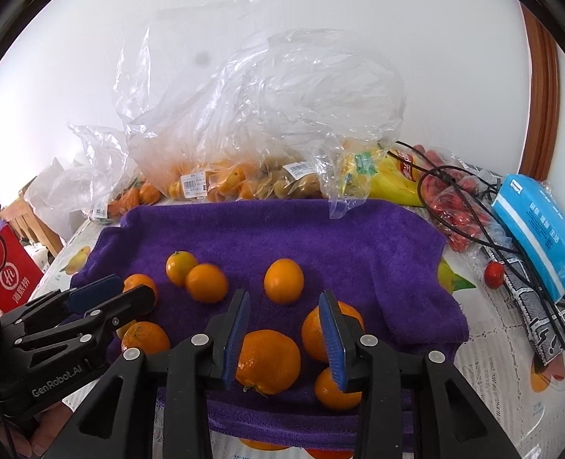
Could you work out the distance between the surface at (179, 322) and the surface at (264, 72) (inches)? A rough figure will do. About 9 inches, straight-line.
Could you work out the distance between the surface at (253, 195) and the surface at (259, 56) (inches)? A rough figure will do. About 7 inches, straight-line.
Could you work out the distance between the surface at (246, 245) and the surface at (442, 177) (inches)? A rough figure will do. About 10 inches, straight-line.
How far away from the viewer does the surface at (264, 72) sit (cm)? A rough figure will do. That's 18 centimeters.
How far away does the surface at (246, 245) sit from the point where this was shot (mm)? I'd estimate 248 millimeters.
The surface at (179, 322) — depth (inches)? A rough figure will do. I'd say 7 inches.
